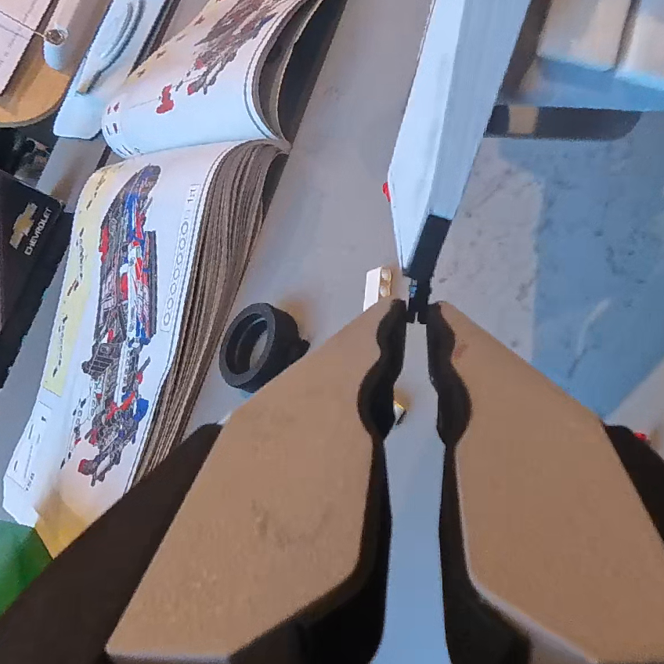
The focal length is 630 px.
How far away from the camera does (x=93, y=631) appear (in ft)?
0.227

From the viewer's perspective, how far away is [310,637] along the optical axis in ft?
0.219

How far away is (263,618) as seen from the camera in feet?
0.224

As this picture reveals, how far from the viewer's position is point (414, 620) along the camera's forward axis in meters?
0.201

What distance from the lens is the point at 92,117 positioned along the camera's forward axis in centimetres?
66.1

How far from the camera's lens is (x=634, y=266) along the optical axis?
188mm
